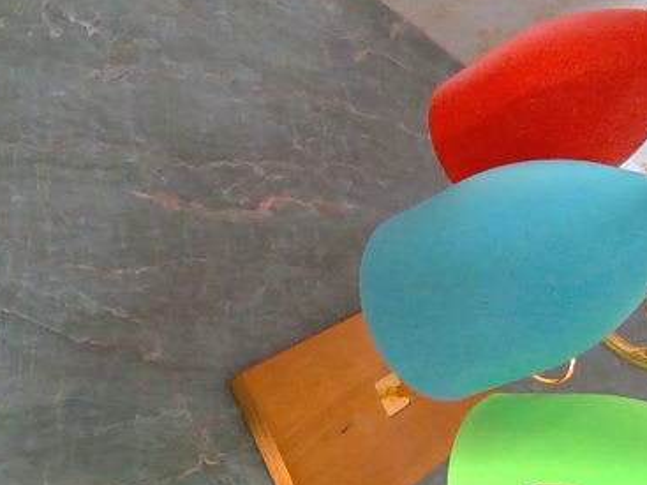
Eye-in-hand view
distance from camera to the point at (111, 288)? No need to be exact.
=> Roughly 16 in.
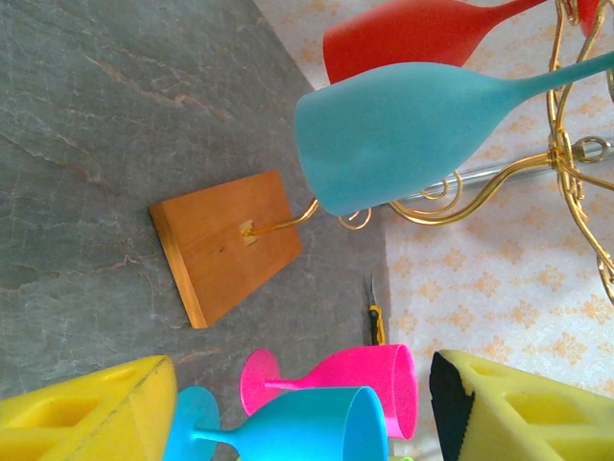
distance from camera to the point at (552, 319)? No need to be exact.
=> Roughly 30 in.
